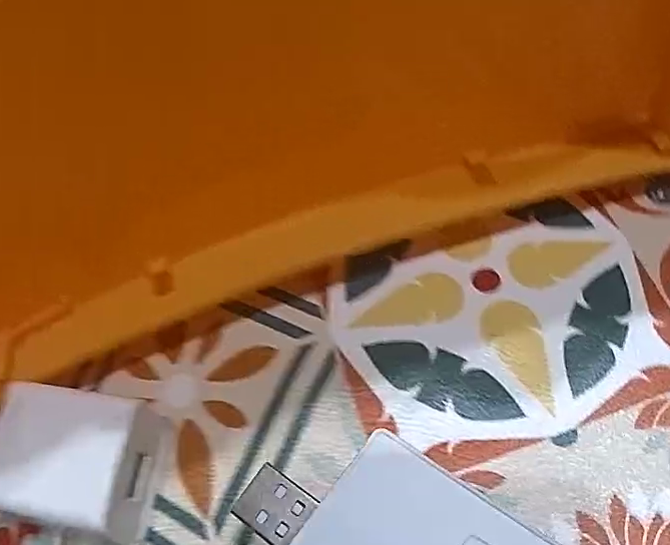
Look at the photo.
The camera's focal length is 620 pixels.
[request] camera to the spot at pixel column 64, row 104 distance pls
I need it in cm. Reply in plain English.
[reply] The range from the camera to the spot at pixel column 64, row 104 is 12.0 centimeters.
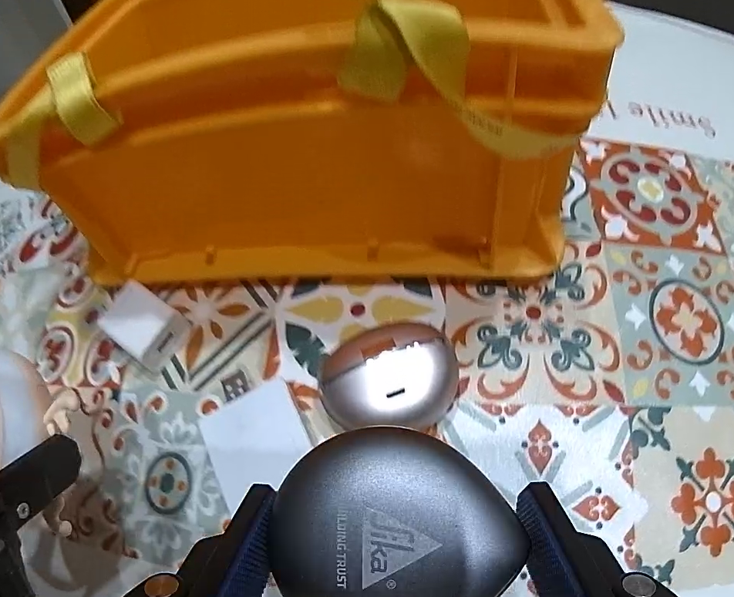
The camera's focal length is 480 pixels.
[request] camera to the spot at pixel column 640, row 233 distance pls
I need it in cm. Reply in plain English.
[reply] The range from the camera to the spot at pixel column 640, row 233 is 25.6 centimeters.
